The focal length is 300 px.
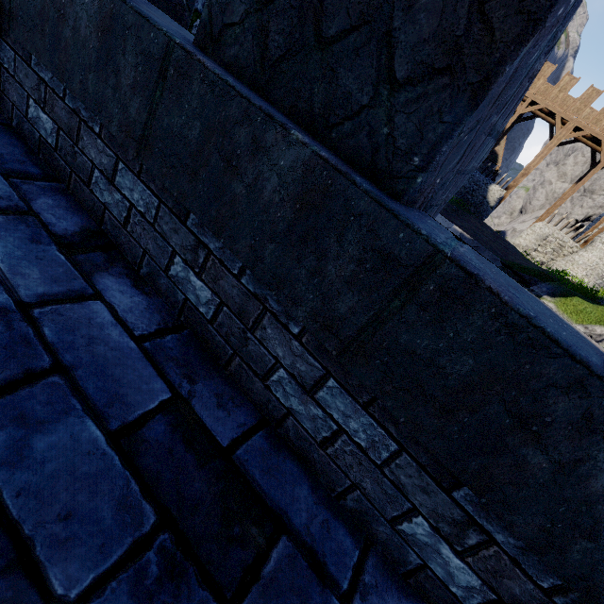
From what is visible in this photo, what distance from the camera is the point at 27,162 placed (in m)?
1.81

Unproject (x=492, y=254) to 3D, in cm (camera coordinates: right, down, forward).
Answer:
(1104, -277, 1753)

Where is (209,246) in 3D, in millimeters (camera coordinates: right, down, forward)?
(-414, -249, 1359)

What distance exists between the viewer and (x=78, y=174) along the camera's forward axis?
5.76ft

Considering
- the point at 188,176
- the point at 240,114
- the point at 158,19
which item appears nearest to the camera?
the point at 240,114

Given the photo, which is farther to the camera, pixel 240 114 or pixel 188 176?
pixel 188 176

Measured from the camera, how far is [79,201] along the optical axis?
1.81 metres

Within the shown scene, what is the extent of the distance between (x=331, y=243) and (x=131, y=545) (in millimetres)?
1086

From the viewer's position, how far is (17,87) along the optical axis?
1.89 meters

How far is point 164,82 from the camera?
128 centimetres

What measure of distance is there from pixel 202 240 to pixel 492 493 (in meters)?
1.44

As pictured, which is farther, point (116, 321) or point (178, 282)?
point (178, 282)

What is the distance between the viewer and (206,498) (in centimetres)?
105

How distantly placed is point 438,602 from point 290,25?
236 cm

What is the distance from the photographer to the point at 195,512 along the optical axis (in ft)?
3.30

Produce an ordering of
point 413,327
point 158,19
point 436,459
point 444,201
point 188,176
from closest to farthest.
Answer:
point 413,327 < point 436,459 < point 188,176 < point 158,19 < point 444,201

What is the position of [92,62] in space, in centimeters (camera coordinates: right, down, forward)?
(-102, -117, 148)

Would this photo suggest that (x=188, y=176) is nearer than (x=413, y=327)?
No

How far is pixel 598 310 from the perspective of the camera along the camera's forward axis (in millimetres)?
14664

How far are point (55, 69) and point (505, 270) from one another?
20049 mm

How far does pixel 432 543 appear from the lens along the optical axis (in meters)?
1.11

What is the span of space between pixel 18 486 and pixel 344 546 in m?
1.09

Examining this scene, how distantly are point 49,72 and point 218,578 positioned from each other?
2542 mm
